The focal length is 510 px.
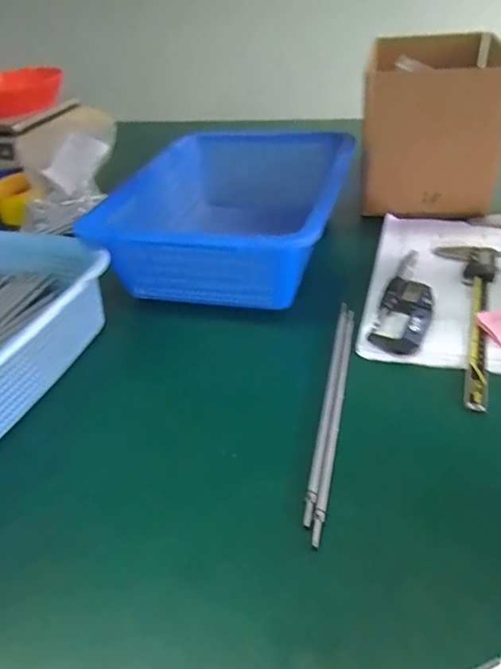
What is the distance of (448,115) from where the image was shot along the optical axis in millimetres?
637

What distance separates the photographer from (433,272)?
58.7 centimetres

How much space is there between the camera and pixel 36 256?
1.946ft

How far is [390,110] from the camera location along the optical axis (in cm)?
64.6

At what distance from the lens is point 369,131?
66.9 centimetres

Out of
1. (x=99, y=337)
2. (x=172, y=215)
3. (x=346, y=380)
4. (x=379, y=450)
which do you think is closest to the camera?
(x=379, y=450)

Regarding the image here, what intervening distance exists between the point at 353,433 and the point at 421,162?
1.385ft

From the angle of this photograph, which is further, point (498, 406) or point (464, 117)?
point (464, 117)

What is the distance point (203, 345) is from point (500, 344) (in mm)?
318

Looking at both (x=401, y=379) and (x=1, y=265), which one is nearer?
(x=401, y=379)

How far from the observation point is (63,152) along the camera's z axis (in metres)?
0.814

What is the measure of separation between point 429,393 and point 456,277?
0.189 meters

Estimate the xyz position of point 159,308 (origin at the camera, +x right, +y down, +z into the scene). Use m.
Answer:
(-0.109, -0.031, 0.616)

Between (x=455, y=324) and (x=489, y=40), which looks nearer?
(x=455, y=324)

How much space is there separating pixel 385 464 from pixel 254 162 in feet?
1.713

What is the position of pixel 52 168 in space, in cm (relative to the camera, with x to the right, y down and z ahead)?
(-31.5, -26.4, 81.6)

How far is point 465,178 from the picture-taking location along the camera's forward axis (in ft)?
2.204

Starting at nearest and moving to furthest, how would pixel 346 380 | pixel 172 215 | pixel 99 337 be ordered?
pixel 346 380, pixel 99 337, pixel 172 215

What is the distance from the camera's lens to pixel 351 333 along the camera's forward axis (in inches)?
20.90

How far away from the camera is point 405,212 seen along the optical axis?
2.358 feet

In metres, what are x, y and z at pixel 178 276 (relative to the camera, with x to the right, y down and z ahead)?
(-0.081, -0.065, 0.575)

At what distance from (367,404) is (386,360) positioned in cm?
6.3

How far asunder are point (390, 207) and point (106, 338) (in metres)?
0.426
